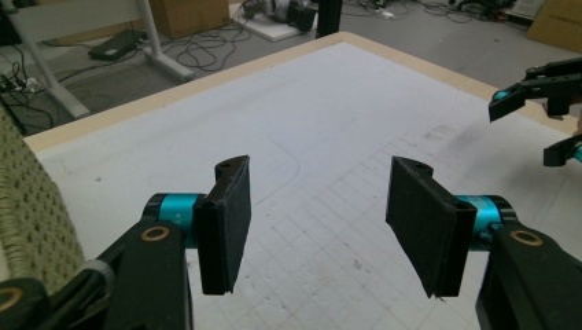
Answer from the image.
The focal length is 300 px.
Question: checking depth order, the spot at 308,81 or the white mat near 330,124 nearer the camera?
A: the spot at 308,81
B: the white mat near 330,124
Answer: B

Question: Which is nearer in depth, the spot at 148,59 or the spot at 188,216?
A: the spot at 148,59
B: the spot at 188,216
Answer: B

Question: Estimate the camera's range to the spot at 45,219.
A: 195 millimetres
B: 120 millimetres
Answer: A

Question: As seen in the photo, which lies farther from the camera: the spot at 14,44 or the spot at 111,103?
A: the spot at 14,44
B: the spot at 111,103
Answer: A

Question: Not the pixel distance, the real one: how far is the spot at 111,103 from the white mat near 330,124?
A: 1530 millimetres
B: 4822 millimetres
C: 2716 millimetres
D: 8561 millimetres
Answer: A

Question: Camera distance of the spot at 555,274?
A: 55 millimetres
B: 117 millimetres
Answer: A

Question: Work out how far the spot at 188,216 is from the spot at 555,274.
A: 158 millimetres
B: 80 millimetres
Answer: B

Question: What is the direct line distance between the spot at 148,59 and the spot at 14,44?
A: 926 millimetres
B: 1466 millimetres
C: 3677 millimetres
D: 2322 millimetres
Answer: A

